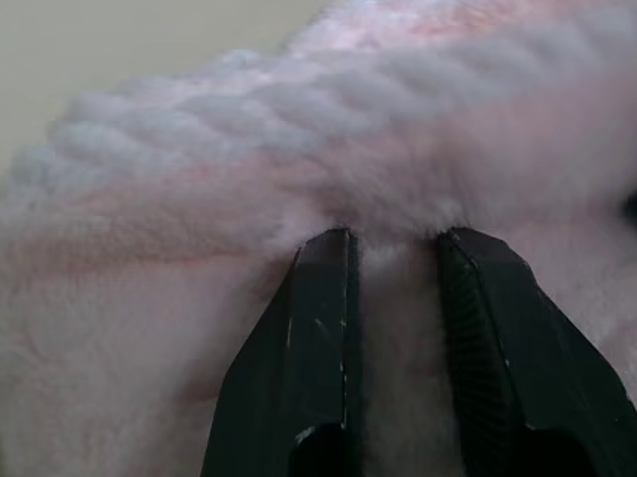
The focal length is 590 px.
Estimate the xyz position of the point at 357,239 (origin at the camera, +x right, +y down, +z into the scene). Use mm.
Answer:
(6, 0, 93)

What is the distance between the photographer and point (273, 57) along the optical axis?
0.108 m

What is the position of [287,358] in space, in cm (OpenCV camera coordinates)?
(-0.3, 1.3, 6.6)

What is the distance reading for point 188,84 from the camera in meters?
0.103

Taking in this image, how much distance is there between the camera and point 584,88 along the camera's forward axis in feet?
0.326

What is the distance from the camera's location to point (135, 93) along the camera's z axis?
103 millimetres

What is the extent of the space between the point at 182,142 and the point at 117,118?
0.014 metres

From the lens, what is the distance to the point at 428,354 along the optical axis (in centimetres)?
8.7

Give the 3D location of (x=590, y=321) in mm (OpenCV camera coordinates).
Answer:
(43, 13, 93)

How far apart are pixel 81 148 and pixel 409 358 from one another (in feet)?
0.196

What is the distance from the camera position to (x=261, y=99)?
9.6 cm

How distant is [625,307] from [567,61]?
4.3 cm

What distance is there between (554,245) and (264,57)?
0.062 meters

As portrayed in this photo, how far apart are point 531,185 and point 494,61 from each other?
0.022 m

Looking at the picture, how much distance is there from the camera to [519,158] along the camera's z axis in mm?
96

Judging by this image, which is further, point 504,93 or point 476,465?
point 504,93

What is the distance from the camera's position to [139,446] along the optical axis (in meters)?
0.078

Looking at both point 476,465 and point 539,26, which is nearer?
point 476,465

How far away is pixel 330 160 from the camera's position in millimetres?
91

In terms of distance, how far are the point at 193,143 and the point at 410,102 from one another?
0.035m
